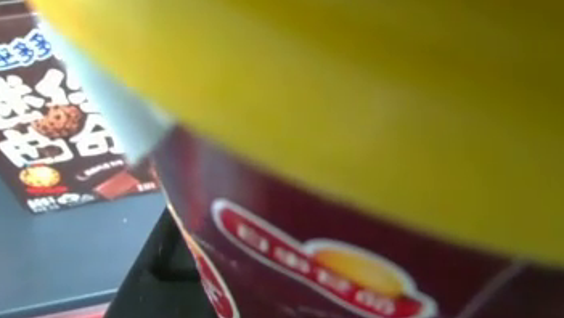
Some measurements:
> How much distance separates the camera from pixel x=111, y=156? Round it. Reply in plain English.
It's 0.31 meters away.
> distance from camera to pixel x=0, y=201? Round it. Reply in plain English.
Maybe 0.35 meters.
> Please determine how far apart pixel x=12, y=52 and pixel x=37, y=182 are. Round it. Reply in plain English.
0.10 meters
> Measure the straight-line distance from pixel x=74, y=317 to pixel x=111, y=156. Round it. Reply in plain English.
I get 0.09 meters.
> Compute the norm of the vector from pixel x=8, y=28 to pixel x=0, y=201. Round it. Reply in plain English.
Just about 0.16 meters.
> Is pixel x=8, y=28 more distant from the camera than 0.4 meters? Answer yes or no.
no
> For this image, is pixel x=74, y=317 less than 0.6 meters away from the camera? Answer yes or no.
yes
